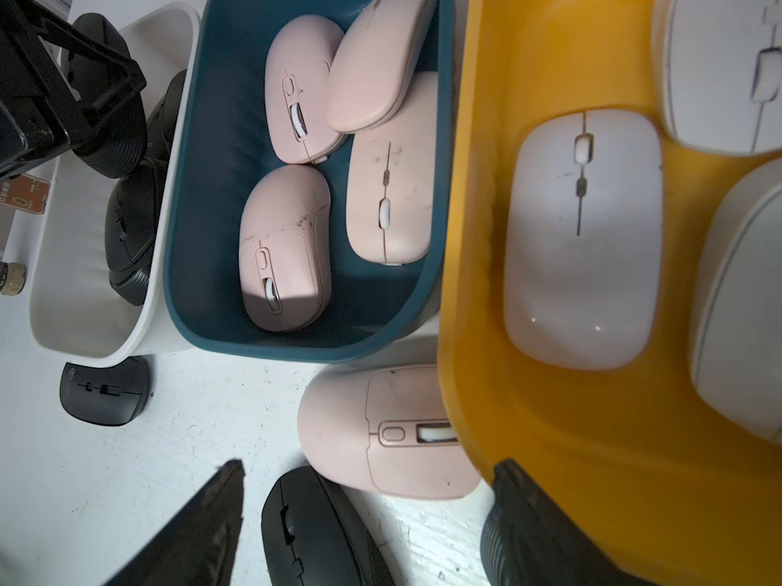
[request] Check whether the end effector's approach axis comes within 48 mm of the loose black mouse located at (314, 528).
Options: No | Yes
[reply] No
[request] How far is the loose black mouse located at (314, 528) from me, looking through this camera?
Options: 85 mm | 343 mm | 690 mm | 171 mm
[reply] 171 mm
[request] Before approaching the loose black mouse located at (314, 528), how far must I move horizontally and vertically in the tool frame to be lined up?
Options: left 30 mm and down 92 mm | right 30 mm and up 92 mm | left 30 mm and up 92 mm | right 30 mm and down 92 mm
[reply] left 30 mm and down 92 mm
